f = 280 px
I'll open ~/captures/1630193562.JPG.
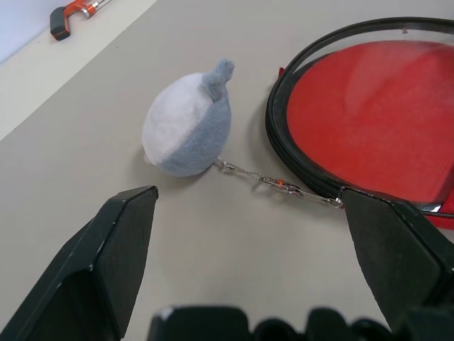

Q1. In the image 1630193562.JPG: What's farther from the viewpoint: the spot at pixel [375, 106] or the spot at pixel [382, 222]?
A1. spot at pixel [375, 106]

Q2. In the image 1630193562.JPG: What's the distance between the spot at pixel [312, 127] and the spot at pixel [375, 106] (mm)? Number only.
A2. 52

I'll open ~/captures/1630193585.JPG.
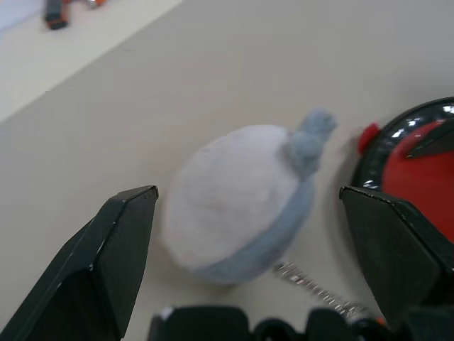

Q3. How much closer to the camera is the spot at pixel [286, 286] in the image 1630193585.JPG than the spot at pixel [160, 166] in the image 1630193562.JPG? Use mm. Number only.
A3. 47

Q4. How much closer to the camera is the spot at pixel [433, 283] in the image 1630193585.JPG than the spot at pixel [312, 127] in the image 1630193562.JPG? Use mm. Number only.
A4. 166

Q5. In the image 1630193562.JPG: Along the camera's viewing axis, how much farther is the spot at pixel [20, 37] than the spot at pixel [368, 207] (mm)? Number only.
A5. 473

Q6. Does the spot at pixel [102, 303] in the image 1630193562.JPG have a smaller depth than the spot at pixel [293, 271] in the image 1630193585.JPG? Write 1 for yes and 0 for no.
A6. 1

